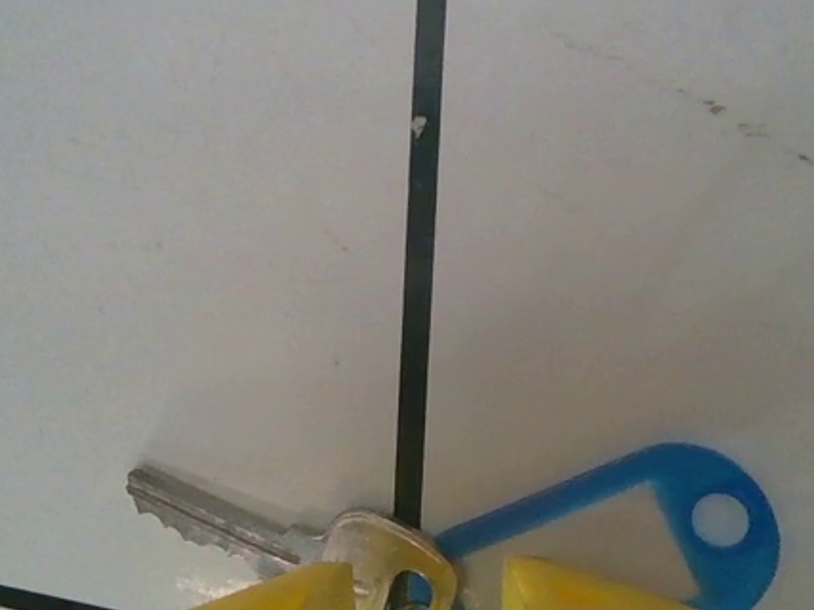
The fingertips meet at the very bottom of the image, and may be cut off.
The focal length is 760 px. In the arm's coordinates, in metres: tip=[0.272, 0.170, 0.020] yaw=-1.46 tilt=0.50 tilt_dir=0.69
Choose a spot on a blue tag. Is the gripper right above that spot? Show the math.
Blue tag: pixel (641, 530)
Where the gripper would land: (445, 572)
Gap right in the picture ≈ 0.026 m
Gap up in the picture ≈ 0.007 m
Picture right, in the arm's axes = (cos(yaw), sin(yaw)) = (cos(-1.46), sin(-1.46)) = (0.111, -0.994)
Picture up, in the arm's axes = (-sin(yaw), cos(yaw)) = (0.994, 0.111)
Move = gap right · picture right + gap up · picture up = 0.026 · (0.111, -0.994) + 0.007 · (0.994, 0.111) = (0.010, -0.025) m
Target = tip + move = (0.272, 0.170) + (0.010, -0.025) = (0.282, 0.145) m
Length of the move = √(0.010² + (-0.025)²) = 0.027 m
Lined up (within 0.02 m)? 0.027 ≥ 0.02, so no
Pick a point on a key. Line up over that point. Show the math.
Key: pixel (281, 534)
Where the gripper would land: (445, 572)
Gap right in the picture ≈ -0.025 m
Gap up in the picture ≈ 0.003 m
Picture right, in the arm's axes = (cos(yaw), sin(yaw)) = (cos(-1.46), sin(-1.46)) = (0.111, -0.994)
Picture up, in the arm's axes = (-sin(yaw), cos(yaw)) = (0.994, 0.111)
Move = gap right · picture right + gap up · picture up = -0.025 · (0.111, -0.994) + 0.003 · (0.994, 0.111) = (0.000, 0.025) m
Target = tip + move = (0.272, 0.170) + (0.000, 0.025) = (0.272, 0.195) m
Length of the move = √(0.000² + 0.025²) = 0.025 m
Lined up already (within 0.02 m)? 0.025 ≥ 0.02, so no
